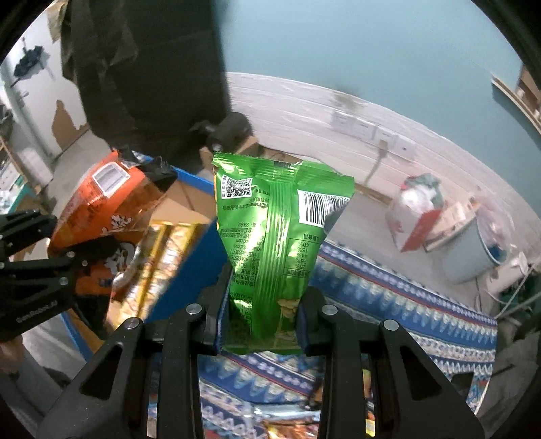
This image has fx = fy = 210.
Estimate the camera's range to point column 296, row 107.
29.9 inches

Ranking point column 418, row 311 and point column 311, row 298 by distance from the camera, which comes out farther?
point column 418, row 311

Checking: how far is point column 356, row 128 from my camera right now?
26.7 inches

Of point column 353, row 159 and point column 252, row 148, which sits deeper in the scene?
point column 252, row 148

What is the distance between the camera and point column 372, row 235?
29.9 inches

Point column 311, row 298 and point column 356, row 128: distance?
30.6 inches

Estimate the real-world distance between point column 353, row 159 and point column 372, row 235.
12.8 inches

